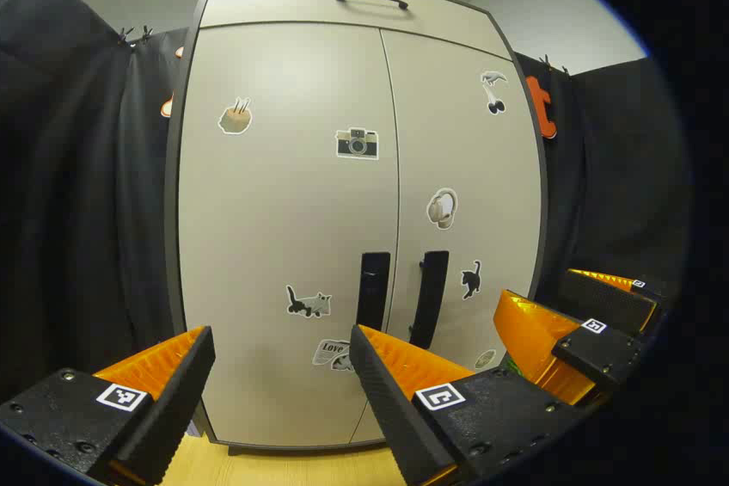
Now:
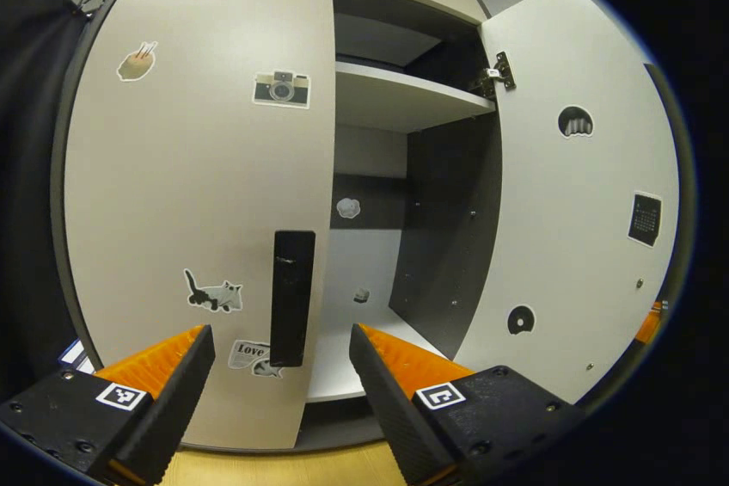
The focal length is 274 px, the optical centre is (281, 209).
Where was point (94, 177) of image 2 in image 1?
[207, 213]
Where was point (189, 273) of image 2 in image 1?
[290, 288]
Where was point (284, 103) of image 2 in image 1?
[361, 156]
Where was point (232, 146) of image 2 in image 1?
[324, 190]
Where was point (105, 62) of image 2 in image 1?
[202, 113]
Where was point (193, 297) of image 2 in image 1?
[292, 306]
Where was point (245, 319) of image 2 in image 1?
[331, 322]
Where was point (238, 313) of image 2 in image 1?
[326, 317]
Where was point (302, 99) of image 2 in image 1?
[373, 152]
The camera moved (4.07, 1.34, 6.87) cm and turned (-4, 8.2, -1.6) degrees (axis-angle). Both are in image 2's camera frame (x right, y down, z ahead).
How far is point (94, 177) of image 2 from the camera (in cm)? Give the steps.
In image 1: (207, 213)
Lens distortion: too large to triangulate
Depth by eye ≈ 18.3 cm
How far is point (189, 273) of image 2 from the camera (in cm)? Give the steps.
In image 1: (290, 288)
Lens distortion: too large to triangulate
Depth by eye ≈ 20.3 cm
